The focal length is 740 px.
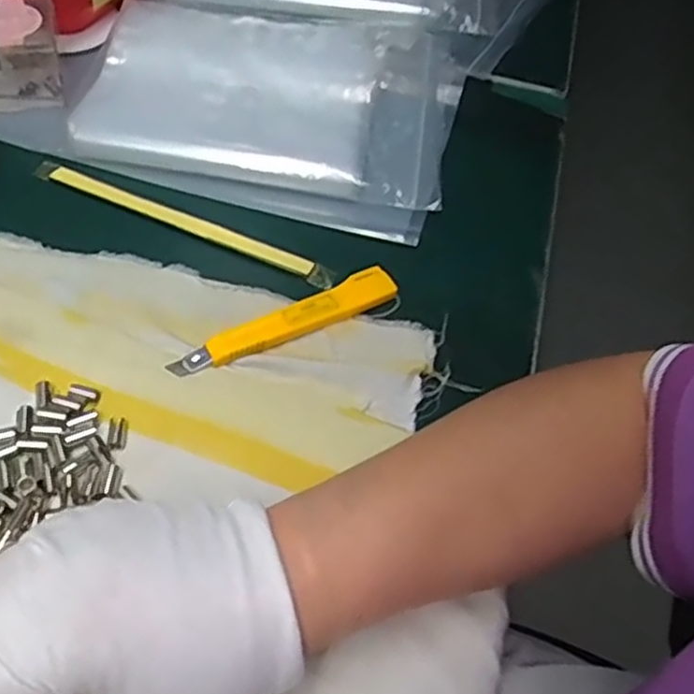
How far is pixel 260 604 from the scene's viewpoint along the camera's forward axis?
0.25 meters

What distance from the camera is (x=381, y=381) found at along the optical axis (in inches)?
15.20

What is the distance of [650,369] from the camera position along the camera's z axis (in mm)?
342

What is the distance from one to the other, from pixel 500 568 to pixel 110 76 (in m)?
0.39

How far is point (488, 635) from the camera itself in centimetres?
32.8

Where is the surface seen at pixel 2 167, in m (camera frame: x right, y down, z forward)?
(-0.218, -0.113, 0.445)

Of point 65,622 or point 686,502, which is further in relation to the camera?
point 686,502

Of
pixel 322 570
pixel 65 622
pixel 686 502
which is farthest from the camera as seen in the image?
pixel 686 502

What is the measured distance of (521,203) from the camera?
485mm

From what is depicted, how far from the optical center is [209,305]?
0.41m

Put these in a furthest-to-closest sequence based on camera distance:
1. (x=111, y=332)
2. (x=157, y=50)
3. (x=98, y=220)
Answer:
(x=157, y=50), (x=98, y=220), (x=111, y=332)

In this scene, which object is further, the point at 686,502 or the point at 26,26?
the point at 26,26

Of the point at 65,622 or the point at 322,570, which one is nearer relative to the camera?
the point at 65,622

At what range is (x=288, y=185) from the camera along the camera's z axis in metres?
0.45

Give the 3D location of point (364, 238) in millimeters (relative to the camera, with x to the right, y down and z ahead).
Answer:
(10, -67, 447)

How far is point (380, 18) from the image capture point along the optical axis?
54.3cm

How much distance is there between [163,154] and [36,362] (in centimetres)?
16.5

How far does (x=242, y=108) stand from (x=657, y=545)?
34.9cm

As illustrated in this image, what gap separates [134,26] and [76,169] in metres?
0.13

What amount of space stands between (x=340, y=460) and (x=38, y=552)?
0.509 ft

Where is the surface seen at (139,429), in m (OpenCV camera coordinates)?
(-0.101, 0.040, 0.358)

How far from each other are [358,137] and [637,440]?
0.25 metres

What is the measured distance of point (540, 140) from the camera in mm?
527
